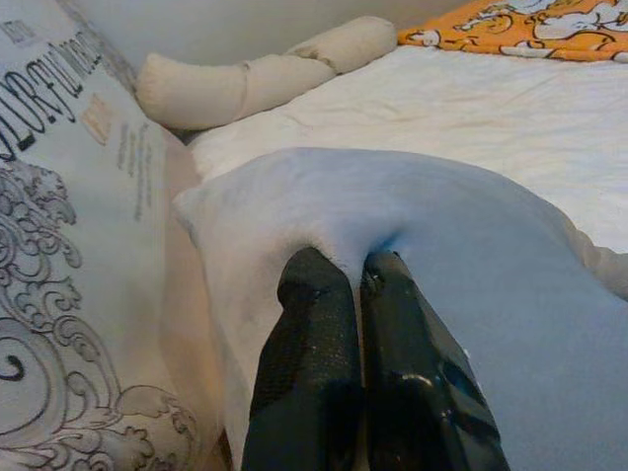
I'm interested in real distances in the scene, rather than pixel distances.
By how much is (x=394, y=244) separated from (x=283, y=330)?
1.89 inches

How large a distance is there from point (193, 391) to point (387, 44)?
43.50 inches

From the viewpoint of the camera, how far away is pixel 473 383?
0.208 ft

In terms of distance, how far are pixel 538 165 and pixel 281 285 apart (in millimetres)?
562

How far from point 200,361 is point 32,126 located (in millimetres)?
263

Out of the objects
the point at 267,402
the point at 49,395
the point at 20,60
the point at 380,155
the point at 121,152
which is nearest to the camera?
the point at 267,402

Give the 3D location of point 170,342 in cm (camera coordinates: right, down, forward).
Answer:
(-13.0, 9.7, 37.0)

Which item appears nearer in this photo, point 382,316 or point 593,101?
point 382,316

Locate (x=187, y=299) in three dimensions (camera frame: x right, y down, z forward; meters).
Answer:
(-0.144, 0.073, 0.463)

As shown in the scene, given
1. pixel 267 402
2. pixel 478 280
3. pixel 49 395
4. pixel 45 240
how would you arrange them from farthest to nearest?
pixel 45 240
pixel 49 395
pixel 478 280
pixel 267 402

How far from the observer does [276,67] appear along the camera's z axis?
1083 mm

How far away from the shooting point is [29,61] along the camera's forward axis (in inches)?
18.17

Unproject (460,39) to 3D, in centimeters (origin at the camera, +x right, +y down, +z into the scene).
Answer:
(37.0, -49.5, 102.9)

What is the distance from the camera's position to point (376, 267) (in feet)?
0.277

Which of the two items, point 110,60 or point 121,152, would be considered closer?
point 121,152

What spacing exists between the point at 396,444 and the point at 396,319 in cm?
1.9

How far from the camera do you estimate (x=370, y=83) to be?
1.001 m

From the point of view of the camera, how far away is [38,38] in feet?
1.800

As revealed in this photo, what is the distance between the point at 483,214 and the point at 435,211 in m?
0.020

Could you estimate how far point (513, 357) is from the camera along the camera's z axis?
10.1 cm

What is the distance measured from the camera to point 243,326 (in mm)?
132

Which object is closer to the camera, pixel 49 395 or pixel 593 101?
pixel 49 395

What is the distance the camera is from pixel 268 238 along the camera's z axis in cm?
12.1
